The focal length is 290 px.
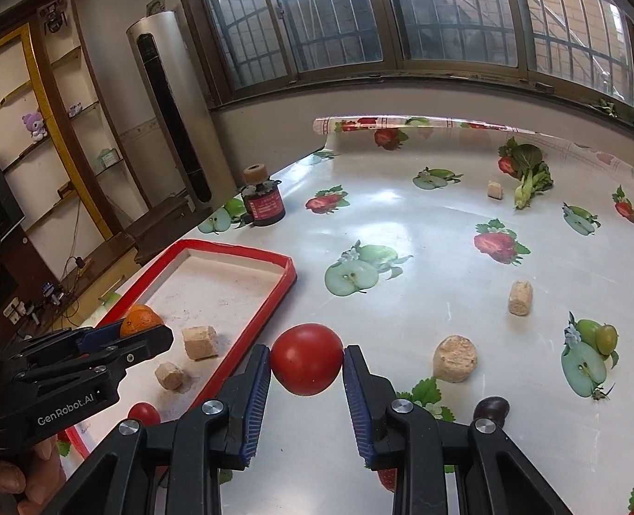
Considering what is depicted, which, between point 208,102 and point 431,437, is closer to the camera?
point 431,437

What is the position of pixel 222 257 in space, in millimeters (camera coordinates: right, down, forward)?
(-125, 0, 365)

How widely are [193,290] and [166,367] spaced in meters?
0.128

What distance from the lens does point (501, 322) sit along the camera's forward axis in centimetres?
21.8

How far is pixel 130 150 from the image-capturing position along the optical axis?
1669 millimetres

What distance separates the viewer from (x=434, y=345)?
22.0cm

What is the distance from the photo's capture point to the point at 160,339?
16.0cm

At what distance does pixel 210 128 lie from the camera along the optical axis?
177.0 centimetres

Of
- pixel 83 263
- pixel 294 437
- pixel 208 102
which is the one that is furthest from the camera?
pixel 208 102

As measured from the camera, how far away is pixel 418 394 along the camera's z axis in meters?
0.191

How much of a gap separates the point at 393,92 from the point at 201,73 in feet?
4.598

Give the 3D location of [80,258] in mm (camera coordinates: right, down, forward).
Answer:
(-1559, -28, 1407)

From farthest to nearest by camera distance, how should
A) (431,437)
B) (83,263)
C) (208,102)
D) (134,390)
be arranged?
1. (208,102)
2. (83,263)
3. (134,390)
4. (431,437)

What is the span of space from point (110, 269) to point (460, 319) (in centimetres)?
184.7

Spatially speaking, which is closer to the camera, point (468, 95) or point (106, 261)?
point (468, 95)

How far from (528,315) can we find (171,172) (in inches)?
91.68

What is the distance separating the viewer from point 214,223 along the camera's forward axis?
44.7 cm

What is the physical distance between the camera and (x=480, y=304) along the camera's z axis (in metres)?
0.240

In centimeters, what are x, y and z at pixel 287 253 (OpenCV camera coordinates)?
(-3.8, -0.5, 36.5)

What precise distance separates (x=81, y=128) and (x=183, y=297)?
1.973m

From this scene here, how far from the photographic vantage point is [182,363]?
252mm

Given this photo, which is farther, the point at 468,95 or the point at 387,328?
the point at 468,95

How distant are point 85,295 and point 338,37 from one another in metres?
2.119
